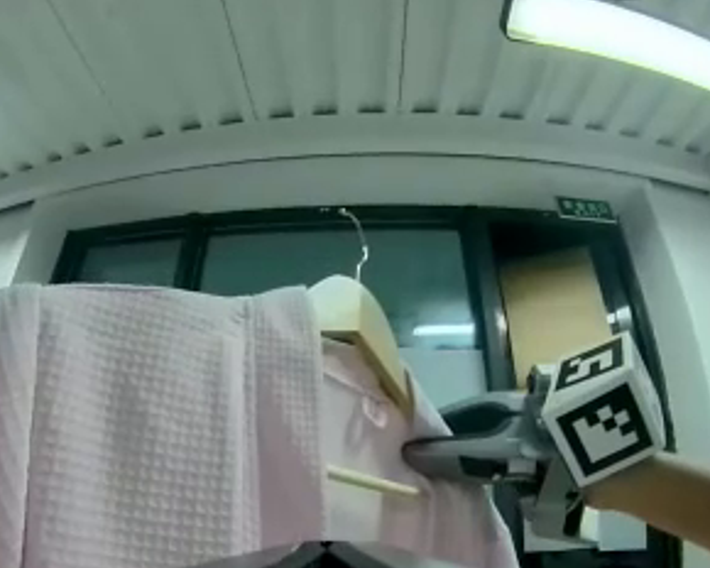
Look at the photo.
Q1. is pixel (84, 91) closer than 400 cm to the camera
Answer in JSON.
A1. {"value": true}

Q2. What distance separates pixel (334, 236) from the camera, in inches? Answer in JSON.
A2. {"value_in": 86}

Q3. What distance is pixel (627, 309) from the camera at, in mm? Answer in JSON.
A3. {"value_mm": 1865}

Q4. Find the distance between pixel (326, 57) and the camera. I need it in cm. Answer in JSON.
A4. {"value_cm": 165}

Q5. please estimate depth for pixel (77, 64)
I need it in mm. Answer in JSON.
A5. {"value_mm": 1479}

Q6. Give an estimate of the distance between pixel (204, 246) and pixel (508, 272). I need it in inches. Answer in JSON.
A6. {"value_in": 69}

